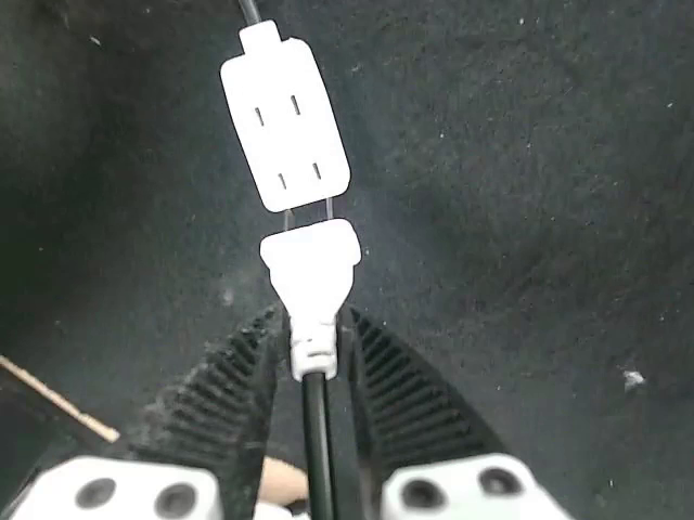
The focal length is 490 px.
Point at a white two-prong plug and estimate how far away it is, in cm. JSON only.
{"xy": [310, 258], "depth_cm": 12.2}
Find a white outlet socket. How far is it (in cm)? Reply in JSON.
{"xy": [283, 127], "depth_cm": 15.1}
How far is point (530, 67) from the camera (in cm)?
16.1
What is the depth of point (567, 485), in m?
0.24
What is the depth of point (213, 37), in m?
0.16
